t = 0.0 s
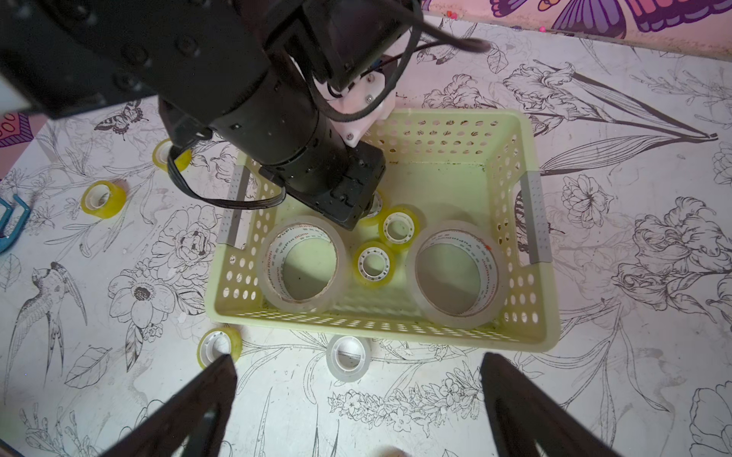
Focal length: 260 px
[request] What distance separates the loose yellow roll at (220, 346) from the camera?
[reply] 0.300 metres.
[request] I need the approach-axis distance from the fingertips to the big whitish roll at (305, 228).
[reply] 0.198 metres.
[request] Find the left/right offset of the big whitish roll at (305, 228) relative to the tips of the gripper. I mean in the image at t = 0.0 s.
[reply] Left: 0.063 metres.
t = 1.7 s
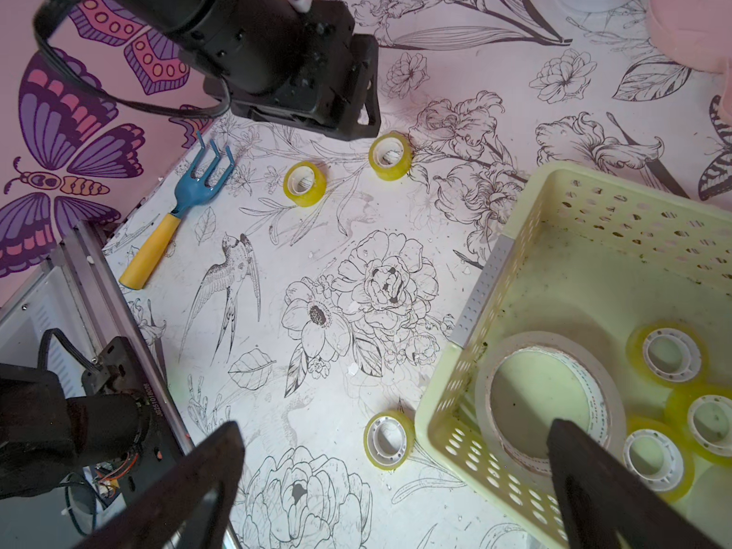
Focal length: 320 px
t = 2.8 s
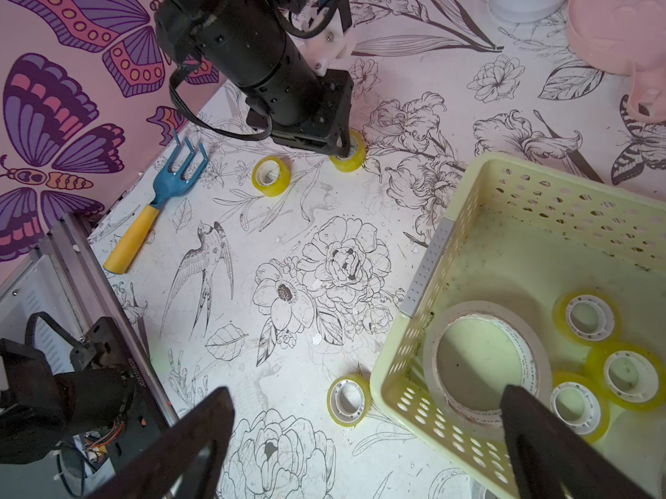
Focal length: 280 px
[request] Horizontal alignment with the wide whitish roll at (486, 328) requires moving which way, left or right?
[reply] Right.
